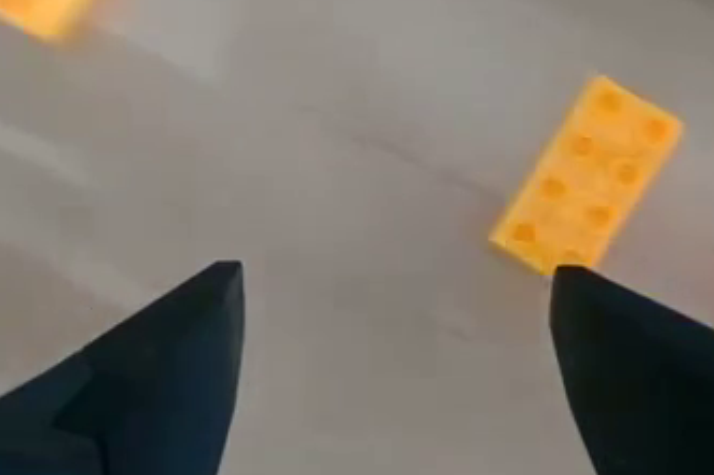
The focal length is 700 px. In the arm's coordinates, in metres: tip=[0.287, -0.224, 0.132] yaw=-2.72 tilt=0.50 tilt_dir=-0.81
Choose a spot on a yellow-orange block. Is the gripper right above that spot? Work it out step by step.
Yellow-orange block: at (588, 179)
Going straight down, the gripper lands at: (429, 273)
Error right in the image ≈ 0.052 m
Error up in the image ≈ 0.031 m
Image right, in the arm's axes = (cos(yaw), sin(yaw)) = (cos(-2.72), sin(-2.72)) = (-0.912, -0.409)
Image up, in the arm's axes = (-sin(yaw), cos(yaw)) = (0.409, -0.912)
Move = error right × image right + error up × image up = 0.052 × (-0.912, -0.409) + 0.031 × (0.409, -0.912) = (-0.035, -0.050) m
Target = tip + move = (0.287, -0.224) + (-0.035, -0.050) = (0.252, -0.274) m
Length of the move = √((-0.035)² + (-0.050)²) = 0.061 m
Lined up (within 0.02 m)? 0.061 ≥ 0.02, so no
